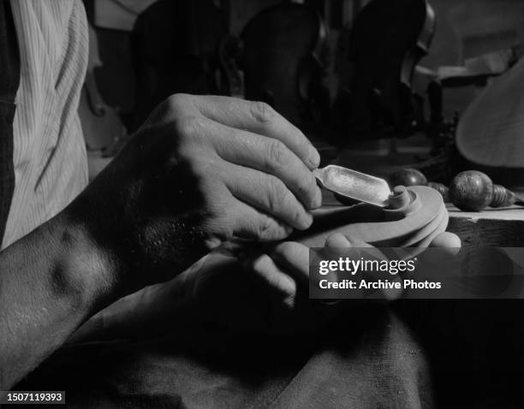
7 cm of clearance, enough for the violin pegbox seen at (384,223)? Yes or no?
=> Yes
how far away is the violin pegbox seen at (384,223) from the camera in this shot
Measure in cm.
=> 46.9
